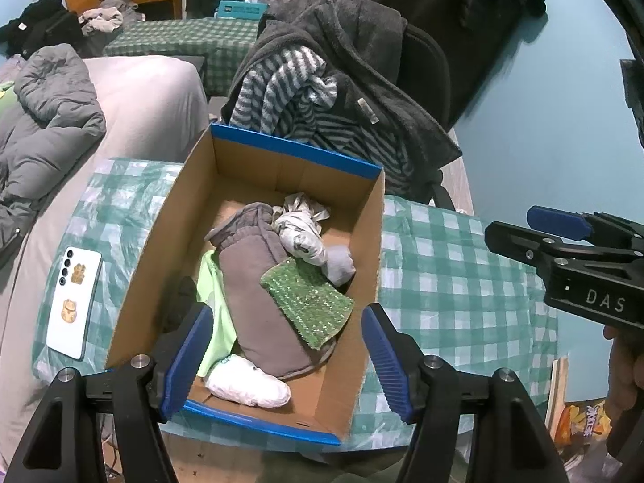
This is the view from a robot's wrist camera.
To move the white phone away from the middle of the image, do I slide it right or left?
left
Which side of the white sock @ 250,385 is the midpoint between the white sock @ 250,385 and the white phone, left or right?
left
